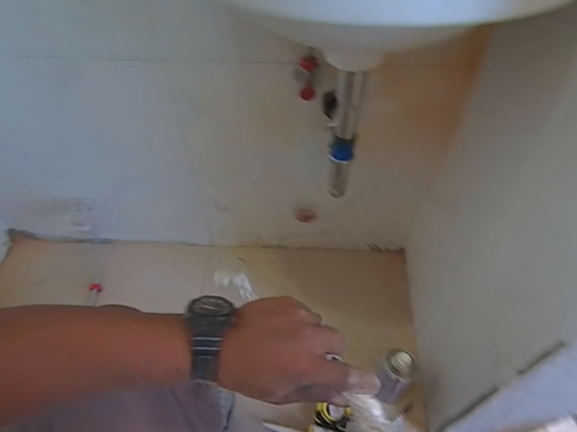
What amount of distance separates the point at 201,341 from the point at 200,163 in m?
0.731

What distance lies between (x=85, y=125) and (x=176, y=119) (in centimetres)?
19.9

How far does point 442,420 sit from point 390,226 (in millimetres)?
490

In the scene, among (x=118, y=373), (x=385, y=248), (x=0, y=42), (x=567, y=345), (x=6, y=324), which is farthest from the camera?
(x=385, y=248)

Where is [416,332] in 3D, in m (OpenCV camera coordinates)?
(0.301, 0.274, 0.877)

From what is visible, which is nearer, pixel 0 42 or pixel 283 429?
pixel 0 42

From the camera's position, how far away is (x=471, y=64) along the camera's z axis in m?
0.641

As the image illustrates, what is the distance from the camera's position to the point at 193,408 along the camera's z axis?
0.467 m

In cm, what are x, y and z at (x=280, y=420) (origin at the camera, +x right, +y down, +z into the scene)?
(-1.6, 42.7, 77.5)

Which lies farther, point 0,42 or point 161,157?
point 161,157

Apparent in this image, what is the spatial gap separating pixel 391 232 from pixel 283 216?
306 mm

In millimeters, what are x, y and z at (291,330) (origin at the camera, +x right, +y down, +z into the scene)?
(3, 98, 318)

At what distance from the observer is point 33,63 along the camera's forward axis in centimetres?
56.5

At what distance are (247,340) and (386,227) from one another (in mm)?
786

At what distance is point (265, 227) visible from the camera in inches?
41.77

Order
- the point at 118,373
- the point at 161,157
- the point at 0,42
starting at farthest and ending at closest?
1. the point at 161,157
2. the point at 0,42
3. the point at 118,373

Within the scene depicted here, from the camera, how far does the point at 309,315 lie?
335 mm

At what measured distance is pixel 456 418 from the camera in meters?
0.631

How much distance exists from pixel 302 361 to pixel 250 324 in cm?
5.4

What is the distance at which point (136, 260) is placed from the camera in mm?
1097

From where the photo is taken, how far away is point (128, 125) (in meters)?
0.844

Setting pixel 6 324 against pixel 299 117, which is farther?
pixel 299 117

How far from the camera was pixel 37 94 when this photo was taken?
2.065ft
